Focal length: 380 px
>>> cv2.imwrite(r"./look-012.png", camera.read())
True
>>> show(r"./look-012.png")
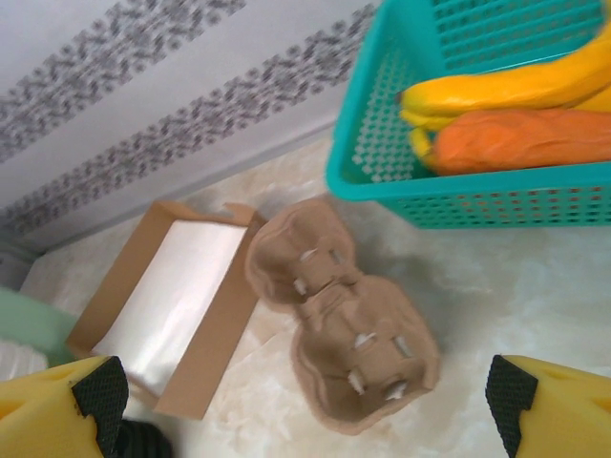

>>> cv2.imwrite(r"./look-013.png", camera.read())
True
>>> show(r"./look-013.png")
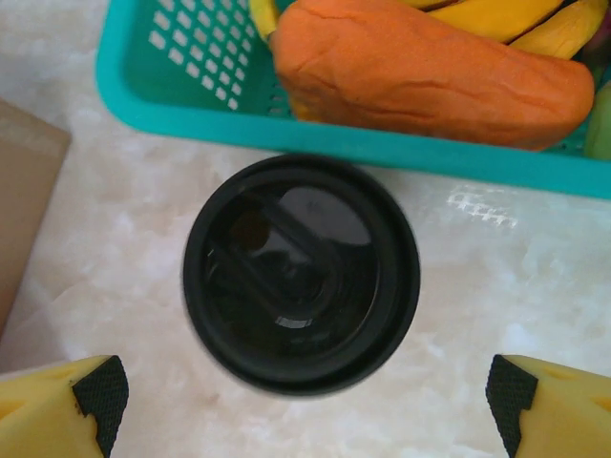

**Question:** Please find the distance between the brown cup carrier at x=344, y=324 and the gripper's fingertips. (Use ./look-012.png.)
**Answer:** approx 225mm

